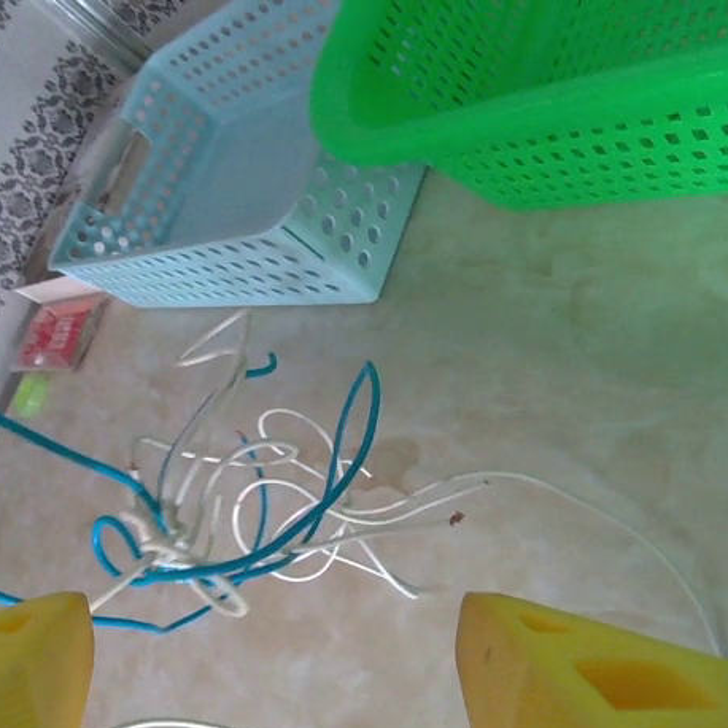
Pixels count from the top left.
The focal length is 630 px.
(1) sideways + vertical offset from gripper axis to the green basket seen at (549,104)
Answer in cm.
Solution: Go 7.6 centimeters to the right and 6.9 centimeters up.
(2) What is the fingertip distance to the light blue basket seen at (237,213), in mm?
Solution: It's 420 millimeters.
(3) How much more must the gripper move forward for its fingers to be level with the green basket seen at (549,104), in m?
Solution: Something like 0.119 meters.
